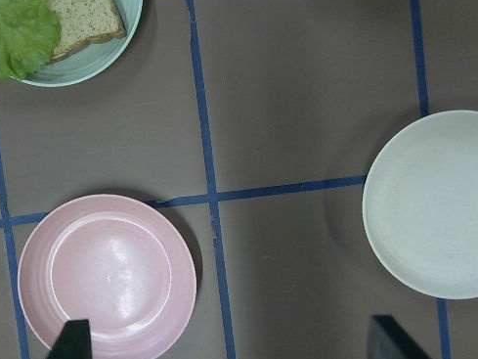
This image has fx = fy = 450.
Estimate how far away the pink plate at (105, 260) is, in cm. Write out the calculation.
True span ≈ 20.2 cm
Opposite edges: (26, 242), (189, 319)
Apparent span = sqrt((189 - 26)^2 + (319 - 242)^2) = 180 px
Distance = focal length * true span / apparent span = 450 * 20.2 / 180 = 50.5 cm
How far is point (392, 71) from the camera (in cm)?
49.9
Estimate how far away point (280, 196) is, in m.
0.512
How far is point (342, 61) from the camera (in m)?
0.501
